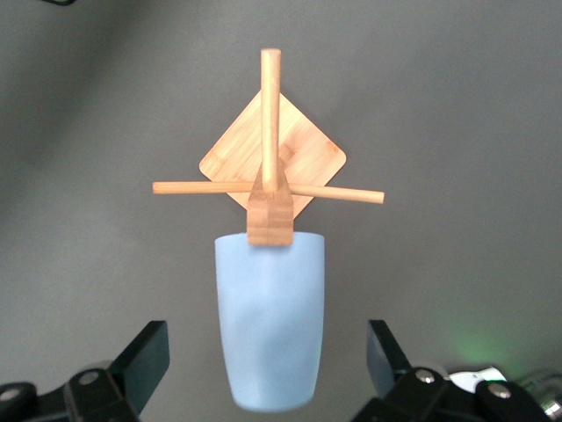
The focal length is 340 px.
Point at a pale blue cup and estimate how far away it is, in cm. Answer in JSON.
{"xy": [270, 286], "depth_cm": 20.4}
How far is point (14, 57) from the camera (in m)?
0.471
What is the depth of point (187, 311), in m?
0.567
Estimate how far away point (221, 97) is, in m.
0.493
